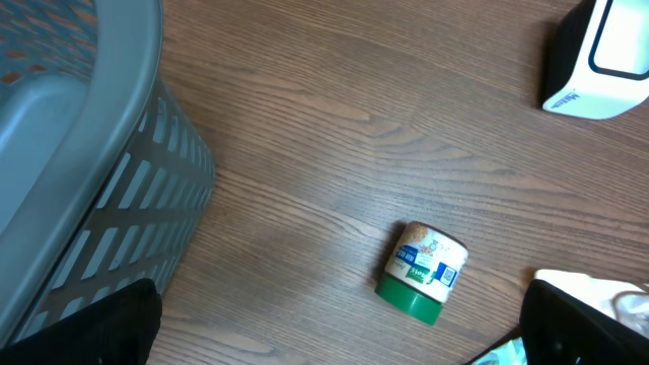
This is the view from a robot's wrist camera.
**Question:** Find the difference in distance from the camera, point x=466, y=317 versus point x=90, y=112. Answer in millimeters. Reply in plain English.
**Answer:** With point x=90, y=112 set to zero depth, point x=466, y=317 sits at 272 mm.

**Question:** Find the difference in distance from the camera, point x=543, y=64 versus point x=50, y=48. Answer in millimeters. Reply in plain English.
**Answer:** With point x=50, y=48 set to zero depth, point x=543, y=64 sits at 109 mm.

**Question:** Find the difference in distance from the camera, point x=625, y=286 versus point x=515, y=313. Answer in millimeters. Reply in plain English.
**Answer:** With point x=515, y=313 set to zero depth, point x=625, y=286 sits at 291 mm.

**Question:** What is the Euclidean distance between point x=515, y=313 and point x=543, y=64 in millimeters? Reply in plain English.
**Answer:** The straight-line distance between point x=515, y=313 and point x=543, y=64 is 431 mm.

